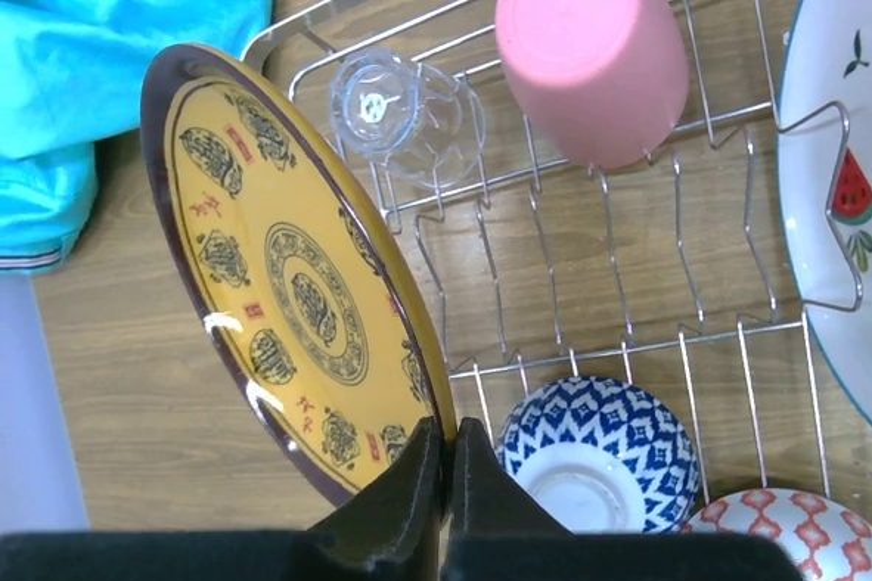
(1) Operator check: the dish rack at x=785, y=316 left or right of TCP?
Options: left | right
Solution: right
(2) Looking at the image, how far left or right of the fingertips is the pink-patterned bowl at x=853, y=574?
Options: 18 centimetres to the left | 18 centimetres to the right
Solution: 18 centimetres to the right
(3) fingertips to the pink-patterned bowl at x=853, y=574, forward component along the tool axis only?
Solution: 1 centimetre.
(4) Robot, is the pink cup at x=595, y=67 under 9.4 centimetres from your finger tips?
Options: No | Yes
Solution: No
(5) The big white plate at x=871, y=55, left of the hand or right of it?
Options: left | right
Solution: right
(6) Tell me the sideways offset of the yellow plate at x=297, y=276 relative to the end effector.
Options: 5 centimetres to the left | 5 centimetres to the right
Solution: 5 centimetres to the left
